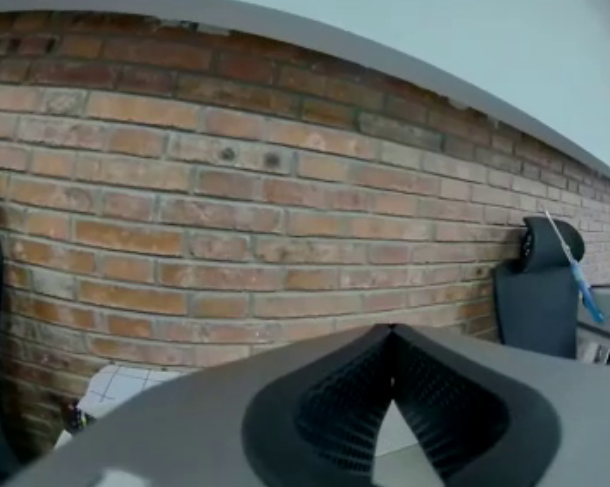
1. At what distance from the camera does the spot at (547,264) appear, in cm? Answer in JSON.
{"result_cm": 55.8}
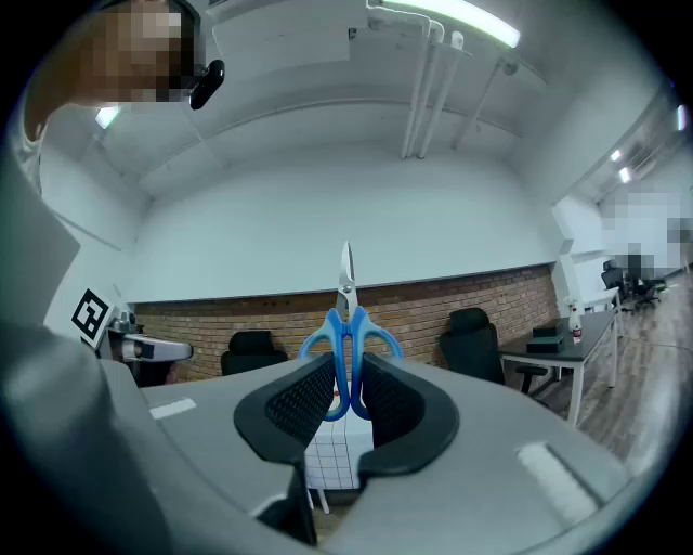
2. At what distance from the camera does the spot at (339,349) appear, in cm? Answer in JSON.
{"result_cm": 11.2}
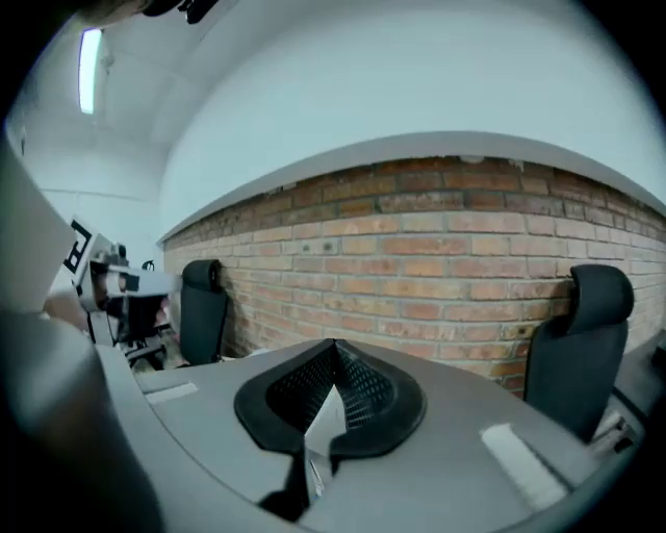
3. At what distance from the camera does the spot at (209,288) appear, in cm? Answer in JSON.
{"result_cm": 70.0}
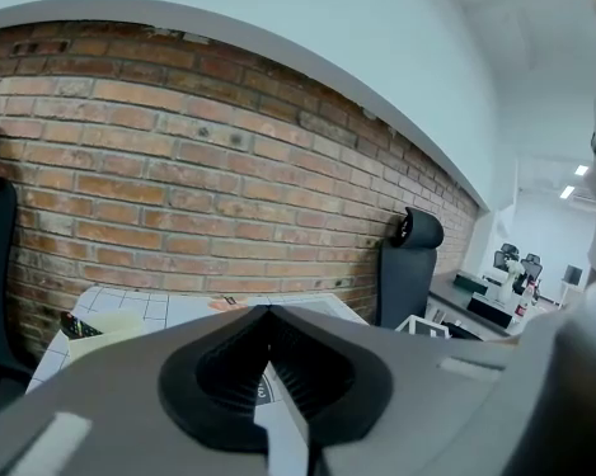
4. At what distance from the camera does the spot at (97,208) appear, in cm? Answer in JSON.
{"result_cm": 30.4}
